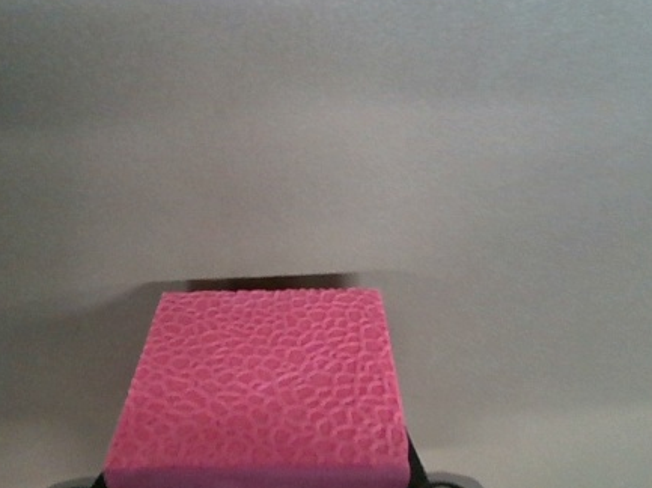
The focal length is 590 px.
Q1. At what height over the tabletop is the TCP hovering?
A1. ~3 cm.

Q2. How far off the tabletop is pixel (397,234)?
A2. ~0 cm.

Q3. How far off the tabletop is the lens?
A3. ~15 cm.

